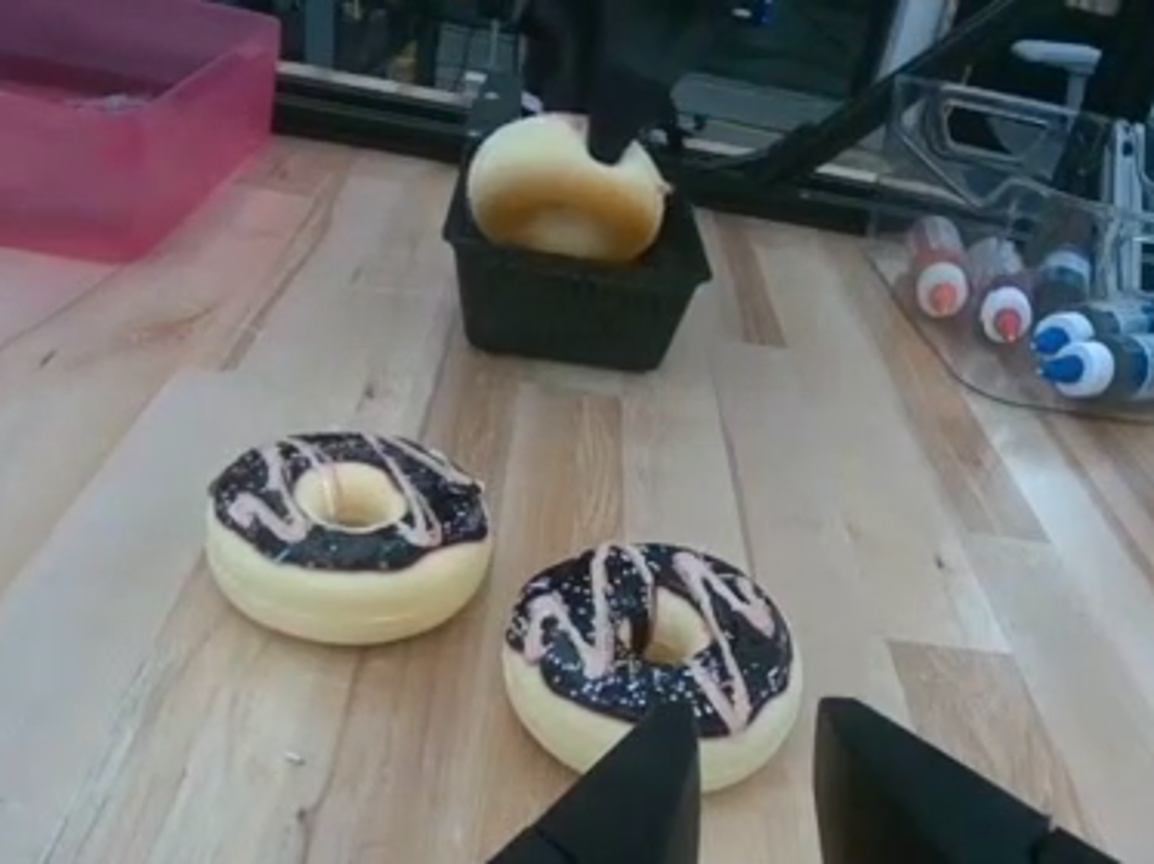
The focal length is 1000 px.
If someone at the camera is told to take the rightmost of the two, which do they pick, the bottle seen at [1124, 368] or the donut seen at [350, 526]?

the bottle

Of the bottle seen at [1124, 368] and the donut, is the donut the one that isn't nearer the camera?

no

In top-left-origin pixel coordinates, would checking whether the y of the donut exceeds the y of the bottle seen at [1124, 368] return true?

yes

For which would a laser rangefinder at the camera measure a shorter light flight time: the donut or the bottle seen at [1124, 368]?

the donut

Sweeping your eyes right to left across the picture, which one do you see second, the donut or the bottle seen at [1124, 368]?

the donut

